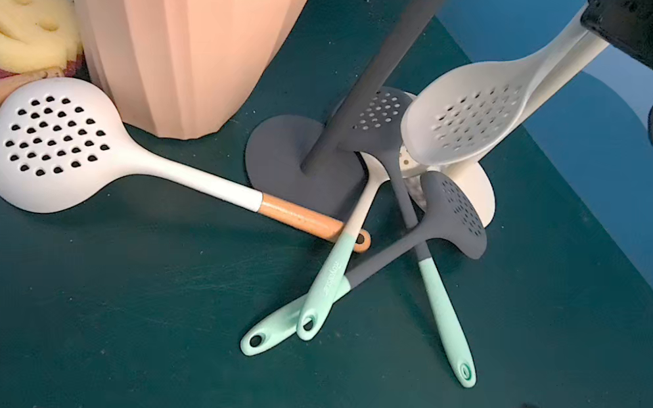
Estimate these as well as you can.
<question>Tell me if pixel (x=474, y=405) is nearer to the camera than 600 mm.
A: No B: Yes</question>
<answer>B</answer>
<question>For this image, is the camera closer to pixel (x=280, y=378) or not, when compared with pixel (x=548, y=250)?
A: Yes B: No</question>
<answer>A</answer>
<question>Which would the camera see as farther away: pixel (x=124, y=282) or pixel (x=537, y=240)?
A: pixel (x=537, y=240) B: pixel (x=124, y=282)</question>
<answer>A</answer>
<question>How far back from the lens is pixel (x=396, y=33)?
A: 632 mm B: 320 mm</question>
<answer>B</answer>
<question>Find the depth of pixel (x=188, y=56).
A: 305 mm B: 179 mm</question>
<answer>A</answer>
